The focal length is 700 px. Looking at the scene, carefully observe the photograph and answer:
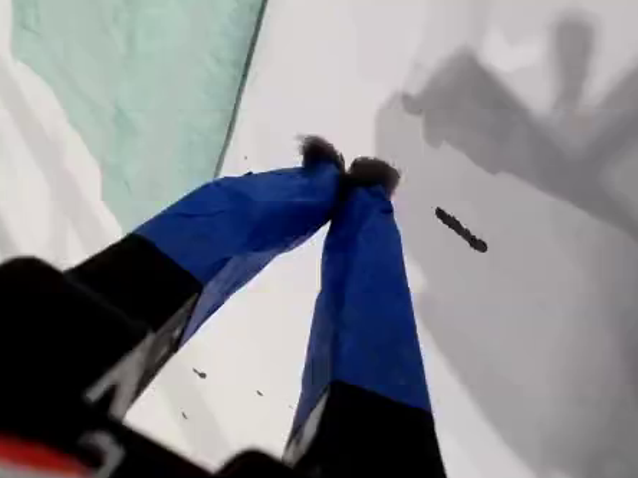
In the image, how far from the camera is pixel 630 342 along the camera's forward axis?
0.145m

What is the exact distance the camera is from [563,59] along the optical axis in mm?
144

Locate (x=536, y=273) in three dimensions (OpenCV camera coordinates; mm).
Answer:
(50, 8, 160)

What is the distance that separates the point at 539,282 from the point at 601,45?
5.3 cm

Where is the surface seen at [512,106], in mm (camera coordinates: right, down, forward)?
(43, -29, 156)

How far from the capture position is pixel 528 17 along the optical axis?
0.486ft

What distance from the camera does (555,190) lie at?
0.151 metres

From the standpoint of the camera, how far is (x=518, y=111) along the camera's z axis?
155 millimetres

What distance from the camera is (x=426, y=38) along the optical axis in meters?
0.173

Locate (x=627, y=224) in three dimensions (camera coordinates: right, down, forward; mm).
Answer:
(61, -3, 140)

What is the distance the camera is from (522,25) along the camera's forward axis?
0.150 m

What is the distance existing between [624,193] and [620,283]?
1.9cm

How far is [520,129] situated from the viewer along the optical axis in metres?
0.156

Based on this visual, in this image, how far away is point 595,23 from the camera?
0.136 metres
